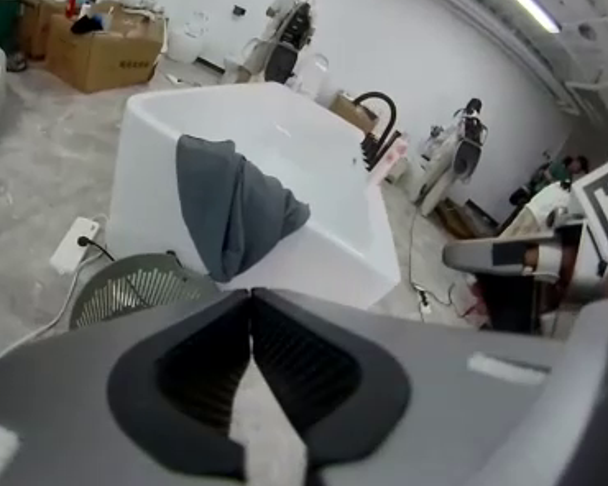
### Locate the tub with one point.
(327, 232)

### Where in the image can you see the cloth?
(229, 202)

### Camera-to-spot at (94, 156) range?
85.7 cm

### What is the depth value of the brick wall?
I can't find the brick wall in this picture.

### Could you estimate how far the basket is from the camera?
55.4 cm

